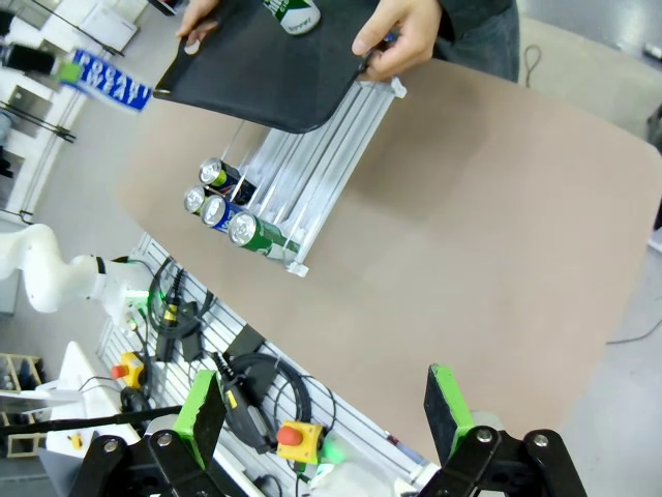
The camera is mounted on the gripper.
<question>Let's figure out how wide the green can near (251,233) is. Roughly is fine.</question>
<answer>46 millimetres</answer>
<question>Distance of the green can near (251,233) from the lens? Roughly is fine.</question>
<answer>523 millimetres</answer>
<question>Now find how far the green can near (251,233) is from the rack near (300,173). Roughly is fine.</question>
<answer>200 millimetres</answer>
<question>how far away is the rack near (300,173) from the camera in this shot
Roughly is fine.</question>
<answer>674 millimetres</answer>
